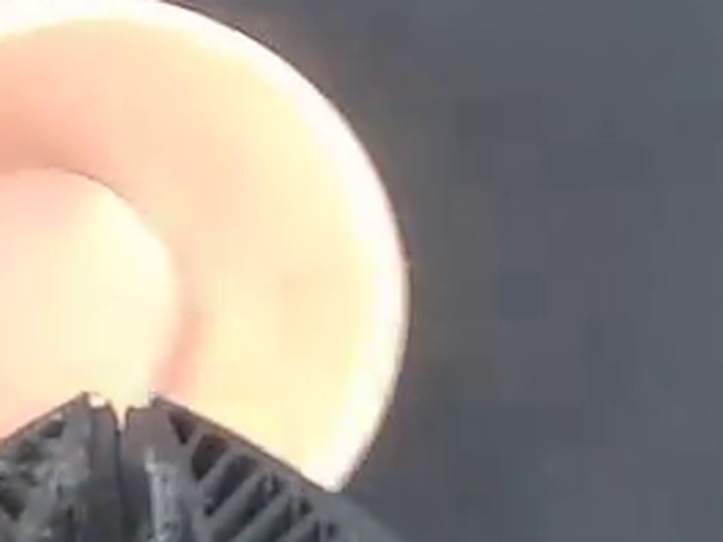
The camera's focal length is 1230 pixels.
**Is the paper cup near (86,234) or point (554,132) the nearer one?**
the paper cup near (86,234)

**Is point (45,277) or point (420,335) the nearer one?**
point (45,277)

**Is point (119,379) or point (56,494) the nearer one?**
point (56,494)

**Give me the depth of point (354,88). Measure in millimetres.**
about 272 mm

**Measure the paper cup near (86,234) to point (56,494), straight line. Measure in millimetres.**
about 129 mm

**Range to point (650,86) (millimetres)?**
about 298 mm

